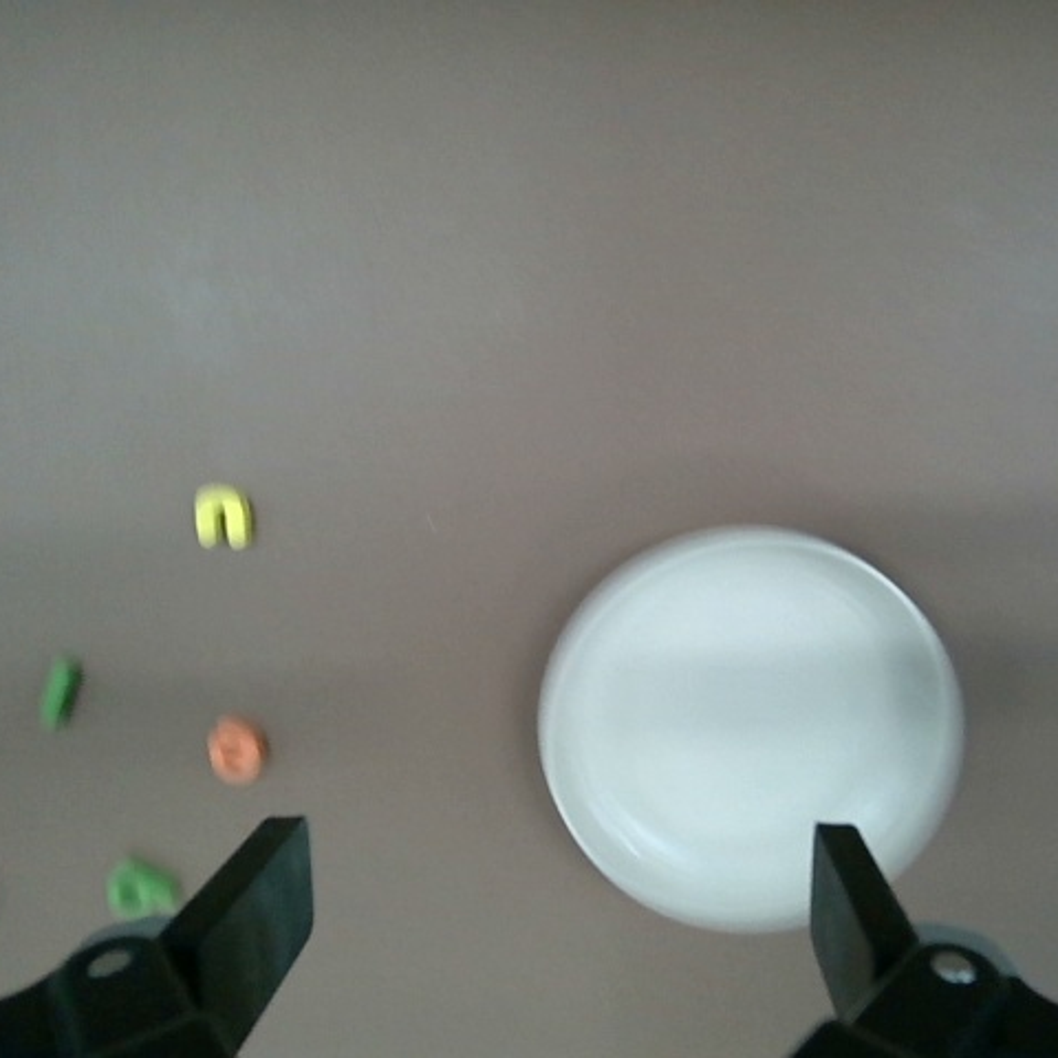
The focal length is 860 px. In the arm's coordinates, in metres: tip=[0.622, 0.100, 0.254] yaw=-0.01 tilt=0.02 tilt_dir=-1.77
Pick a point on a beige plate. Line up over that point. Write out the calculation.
Beige plate: pixel (752, 717)
Spot straight below the gripper: (599, 584)
Error right in the image: about 0.075 m
Error up in the image: about -0.067 m
Image right, in the arm's axes = (cos(yaw), sin(yaw)) = (cos(-0.01), sin(-0.01)) = (1.000, -0.010)
Image up, in the arm's axes = (-sin(yaw), cos(yaw)) = (0.010, 1.000)
Move = error right * image right + error up * image up = 0.075 * (1.000, -0.010) + (-0.067) * (0.010, 1.000) = (0.074, -0.068) m
Goal = tip + move = (0.622, 0.100) + (0.074, -0.068) = (0.696, 0.032) m
Distance to move = sqrt(0.074^2 + (-0.068)^2) = 0.100 m
Already lined up (within 0.02 m)? 0.100 >= 0.02, so no
